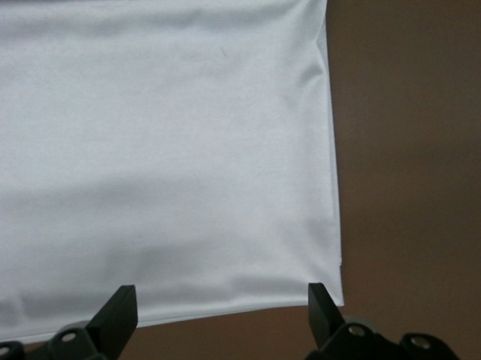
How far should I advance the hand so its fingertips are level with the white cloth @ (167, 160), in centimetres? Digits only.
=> 15.7
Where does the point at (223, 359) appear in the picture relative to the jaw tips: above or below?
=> below
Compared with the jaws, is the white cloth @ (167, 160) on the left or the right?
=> left
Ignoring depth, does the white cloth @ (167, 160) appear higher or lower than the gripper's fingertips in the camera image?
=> higher
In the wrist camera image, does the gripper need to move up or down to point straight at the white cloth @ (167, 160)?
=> up
